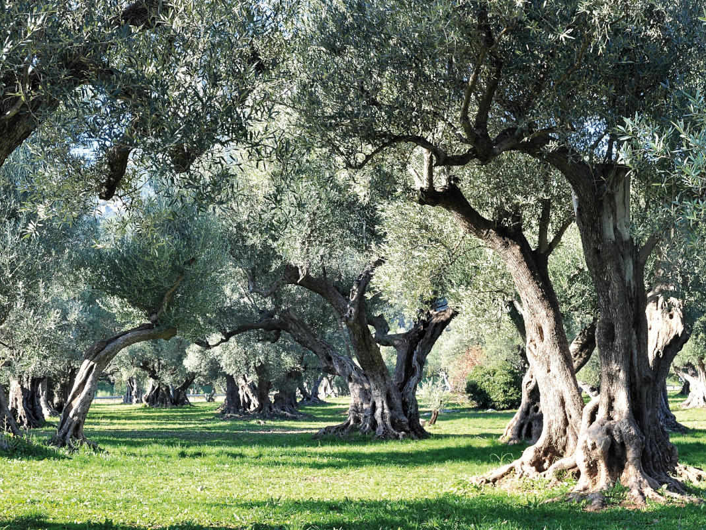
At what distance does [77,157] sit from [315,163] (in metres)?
7.35

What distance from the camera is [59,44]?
8.41 meters

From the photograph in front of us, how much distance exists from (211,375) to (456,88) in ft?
149

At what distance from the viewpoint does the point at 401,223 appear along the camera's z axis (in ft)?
60.9

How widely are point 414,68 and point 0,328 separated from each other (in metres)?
17.1

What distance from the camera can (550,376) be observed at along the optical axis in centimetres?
1565

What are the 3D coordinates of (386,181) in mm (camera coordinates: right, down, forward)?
(703, -1707, 16734)

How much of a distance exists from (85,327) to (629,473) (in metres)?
34.0

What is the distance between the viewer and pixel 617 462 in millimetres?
13624

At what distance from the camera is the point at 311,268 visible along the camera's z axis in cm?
2595

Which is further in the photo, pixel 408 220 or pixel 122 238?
pixel 122 238

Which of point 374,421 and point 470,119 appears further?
point 374,421

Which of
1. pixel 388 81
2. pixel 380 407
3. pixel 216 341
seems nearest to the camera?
pixel 388 81

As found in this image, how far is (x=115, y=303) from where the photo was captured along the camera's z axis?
25.6 metres

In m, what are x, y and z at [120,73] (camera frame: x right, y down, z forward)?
(-2.41, -2.01, 9.00)

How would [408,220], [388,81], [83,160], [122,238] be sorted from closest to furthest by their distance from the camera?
1. [83,160]
2. [388,81]
3. [408,220]
4. [122,238]

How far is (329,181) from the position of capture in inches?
670

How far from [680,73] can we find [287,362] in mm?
37381

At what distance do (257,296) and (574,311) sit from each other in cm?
1322

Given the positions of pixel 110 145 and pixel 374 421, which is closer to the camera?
pixel 110 145

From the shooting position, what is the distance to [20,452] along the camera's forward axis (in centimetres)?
2099

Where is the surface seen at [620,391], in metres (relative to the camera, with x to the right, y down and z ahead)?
(4.73, 2.24, 14.02)

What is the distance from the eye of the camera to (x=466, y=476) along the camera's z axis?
17.3 meters
